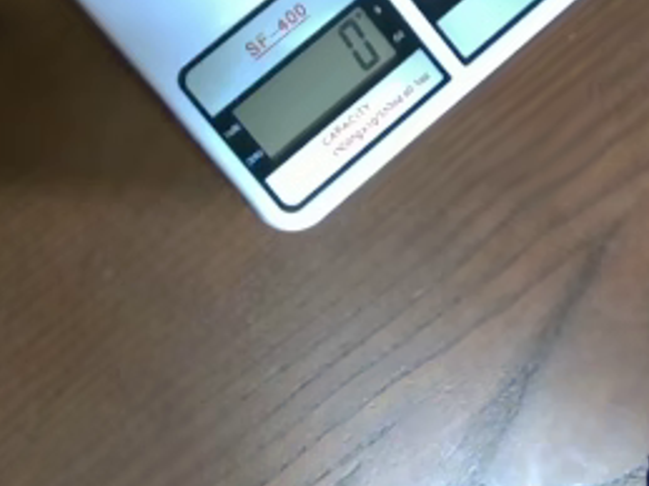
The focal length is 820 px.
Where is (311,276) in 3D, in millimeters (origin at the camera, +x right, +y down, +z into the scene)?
(-5, 10, 266)

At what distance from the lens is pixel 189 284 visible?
0.261 meters

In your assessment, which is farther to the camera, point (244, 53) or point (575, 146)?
point (575, 146)

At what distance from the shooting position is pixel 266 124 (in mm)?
246

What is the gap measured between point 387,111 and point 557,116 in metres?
0.063

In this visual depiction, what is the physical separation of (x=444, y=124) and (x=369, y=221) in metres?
0.041

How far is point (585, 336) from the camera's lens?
0.276m

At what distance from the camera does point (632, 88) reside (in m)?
0.279

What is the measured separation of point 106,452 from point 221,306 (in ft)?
0.188

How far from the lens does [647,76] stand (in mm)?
279

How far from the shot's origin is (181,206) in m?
0.261

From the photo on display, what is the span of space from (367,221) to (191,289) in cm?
6.1

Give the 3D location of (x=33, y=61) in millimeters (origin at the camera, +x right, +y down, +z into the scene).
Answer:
(-94, -59, 255)

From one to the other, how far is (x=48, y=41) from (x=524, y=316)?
0.180 meters

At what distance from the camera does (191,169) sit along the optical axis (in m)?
0.261

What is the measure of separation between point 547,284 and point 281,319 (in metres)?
0.088

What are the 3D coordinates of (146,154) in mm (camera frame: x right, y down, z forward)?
(-58, -29, 259)

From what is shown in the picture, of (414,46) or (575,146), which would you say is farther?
(575,146)

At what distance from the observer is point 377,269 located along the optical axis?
0.268 m

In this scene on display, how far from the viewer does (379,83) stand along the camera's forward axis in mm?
252
